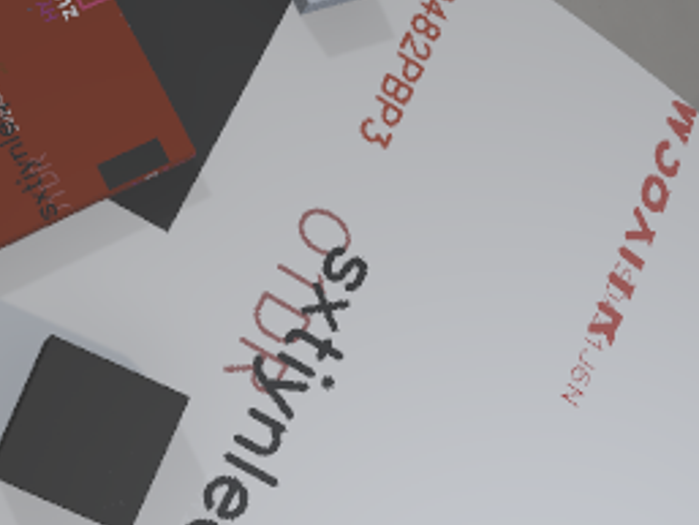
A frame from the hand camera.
Q1. Check which of pixel 602,210 and the cube at 88,433 is farther from the camera. Answer in a sentence.
A1. Pixel 602,210 is the farther one.

Q2. I want to know how far pixel 354,227 is from the camera. In centimetres, please. Tell me briefly.
A2. About 42.3 centimetres from the camera.

Q3. Of pixel 36,9 and pixel 675,6, which is a longer way from the camera? Tell me briefly.
A3. Farther: pixel 675,6

Q4. What distance separates pixel 325,170 from the camera, in centimetres? Tell me briefly.
A4. Roughly 42.2 centimetres.

Q5. I'm wondering how far the cube at 88,433 is from pixel 675,6. In centimetres, please. Tell me briefly.
A5. Straight line: 161.7 centimetres.

